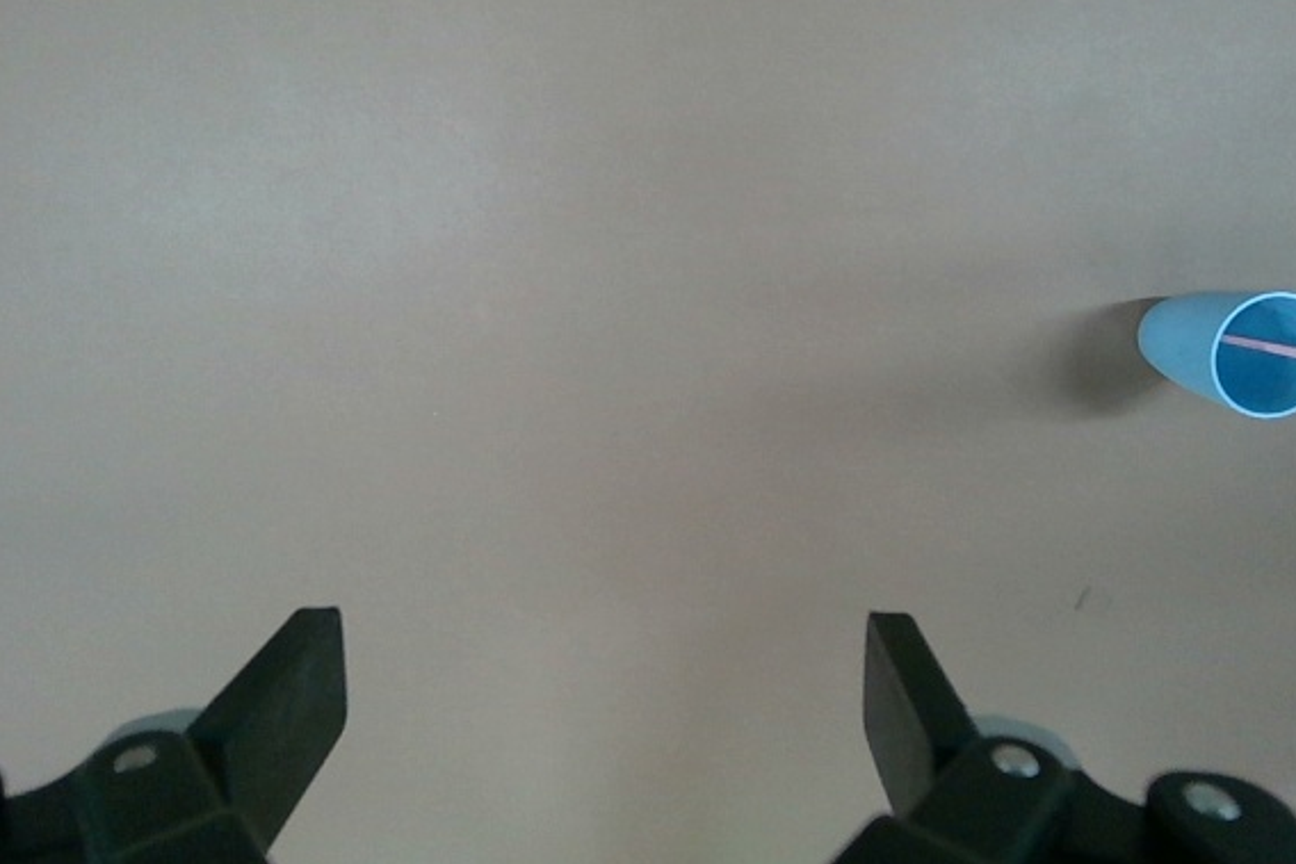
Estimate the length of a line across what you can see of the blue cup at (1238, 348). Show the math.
Real span ~ 7.6 cm
Edges: (1238, 292), (1238, 411)
Apparent span = 411 - 292 = 119 px
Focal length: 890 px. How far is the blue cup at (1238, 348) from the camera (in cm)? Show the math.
Depth = focal length * real span / apparent span = 890 * 7.6 / 119 = 56.8 cm
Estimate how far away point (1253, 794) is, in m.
0.096
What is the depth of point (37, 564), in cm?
63.4
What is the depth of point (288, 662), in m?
0.132
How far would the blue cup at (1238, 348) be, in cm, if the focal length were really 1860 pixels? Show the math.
Depth = focal length * real span / apparent span = 1860 * 7.6 / 119 = 118.8 cm
